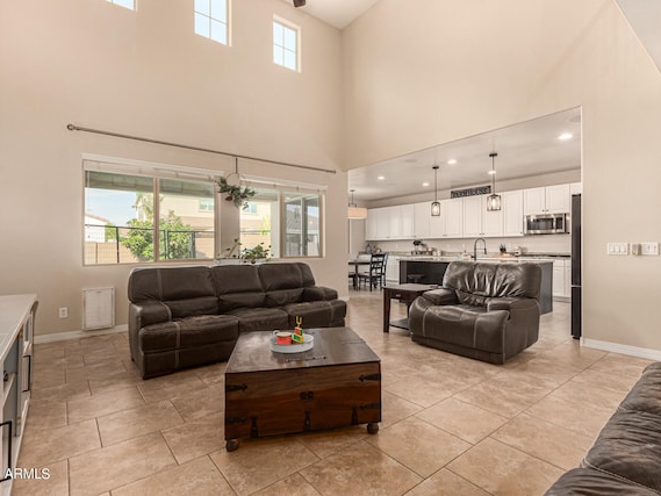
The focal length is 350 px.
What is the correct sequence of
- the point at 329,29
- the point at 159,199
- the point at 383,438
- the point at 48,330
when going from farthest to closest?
1. the point at 329,29
2. the point at 159,199
3. the point at 48,330
4. the point at 383,438

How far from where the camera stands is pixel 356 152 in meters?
6.68

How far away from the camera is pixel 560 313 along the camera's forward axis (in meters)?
5.60

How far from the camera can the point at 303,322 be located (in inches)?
154

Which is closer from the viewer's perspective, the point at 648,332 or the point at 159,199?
the point at 648,332

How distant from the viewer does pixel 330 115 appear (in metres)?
6.80

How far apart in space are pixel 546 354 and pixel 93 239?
18.2 ft

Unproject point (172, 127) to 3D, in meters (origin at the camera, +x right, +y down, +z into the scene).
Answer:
(-2.27, -1.74, 5.05)

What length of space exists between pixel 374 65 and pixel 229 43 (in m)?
2.51

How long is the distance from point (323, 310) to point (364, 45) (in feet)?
17.0

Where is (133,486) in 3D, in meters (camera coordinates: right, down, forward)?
(-0.92, 1.12, 1.65)

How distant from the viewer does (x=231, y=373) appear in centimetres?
190

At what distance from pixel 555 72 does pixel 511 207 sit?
4042 millimetres

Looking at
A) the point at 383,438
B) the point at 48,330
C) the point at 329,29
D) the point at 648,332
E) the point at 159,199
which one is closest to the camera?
the point at 383,438

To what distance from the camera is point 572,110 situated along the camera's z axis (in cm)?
388

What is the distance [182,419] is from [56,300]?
3.09 meters

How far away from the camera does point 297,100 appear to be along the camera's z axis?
251 inches

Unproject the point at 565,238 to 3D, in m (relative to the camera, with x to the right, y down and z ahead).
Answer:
(4.89, -0.19, 7.05)

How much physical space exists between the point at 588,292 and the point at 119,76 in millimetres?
6328

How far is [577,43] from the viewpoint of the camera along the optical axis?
3734 mm

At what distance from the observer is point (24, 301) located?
2.50 meters

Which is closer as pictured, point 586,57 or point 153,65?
point 586,57

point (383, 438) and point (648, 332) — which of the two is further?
point (648, 332)
